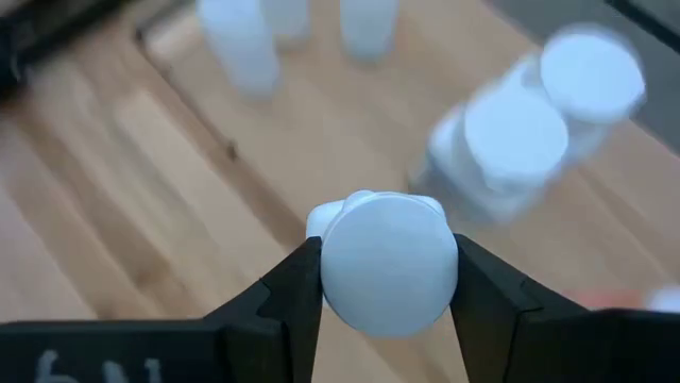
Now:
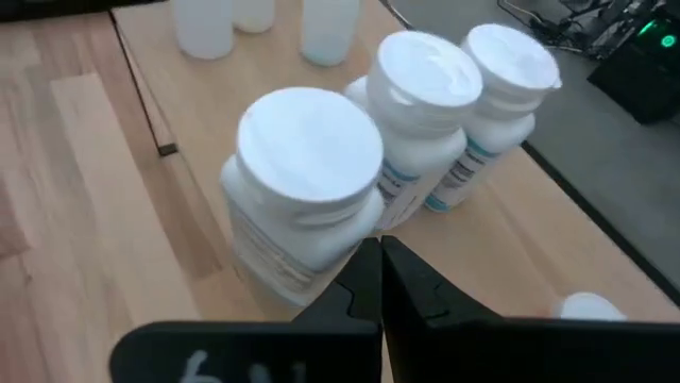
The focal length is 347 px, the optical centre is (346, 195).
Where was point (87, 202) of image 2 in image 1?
[192, 215]
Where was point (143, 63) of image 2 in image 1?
[211, 116]
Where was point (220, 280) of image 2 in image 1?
hidden
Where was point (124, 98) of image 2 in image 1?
[177, 105]
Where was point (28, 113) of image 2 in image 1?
[110, 147]
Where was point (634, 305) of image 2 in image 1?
out of view
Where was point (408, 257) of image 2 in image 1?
on the gripper
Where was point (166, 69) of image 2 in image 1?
[232, 116]
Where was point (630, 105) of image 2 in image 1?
out of view
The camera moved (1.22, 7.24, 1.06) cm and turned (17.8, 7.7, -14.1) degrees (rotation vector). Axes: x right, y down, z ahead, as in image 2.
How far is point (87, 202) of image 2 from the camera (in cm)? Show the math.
Same point in image 1: (192, 215)
Lens distortion: small
With the camera's turn undone = (192, 215) rotated by (-17.8, -7.7, 14.1) degrees = (108, 283)
Disparity in y = 283 − 202 = 81 px
Pixels from centre = 283 − 195 = 88 px
Depth = (focal length × move down − pixels from centre × move ahead) ÷ disparity = (347 × 7.24 − 88 × 1.06) ÷ 81 = (2512.28 − 93.28) ÷ 81 = 2419 ÷ 81 = 29.9 cm
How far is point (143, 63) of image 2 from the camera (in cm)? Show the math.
Same point in image 1: (211, 116)
Lens distortion: small
With the camera's turn undone = (211, 116) rotated by (-17.8, -7.7, 14.1) degrees = (172, 186)
Disparity in y = 186 − 63 = 123 px
Pixels from centre = 186 − 195 = -9 px
Depth = (focal length × move down − pixels from centre × move ahead) ÷ disparity = (347 × 7.24 − (-9) × 1.06) ÷ 123 = (2512.28 − (-9.54)) ÷ 123 = 2521.82 ÷ 123 = 20.5 cm
